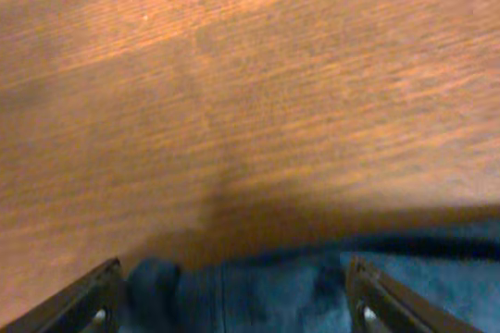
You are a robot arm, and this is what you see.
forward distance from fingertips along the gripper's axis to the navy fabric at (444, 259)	26mm
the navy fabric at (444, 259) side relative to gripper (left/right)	right
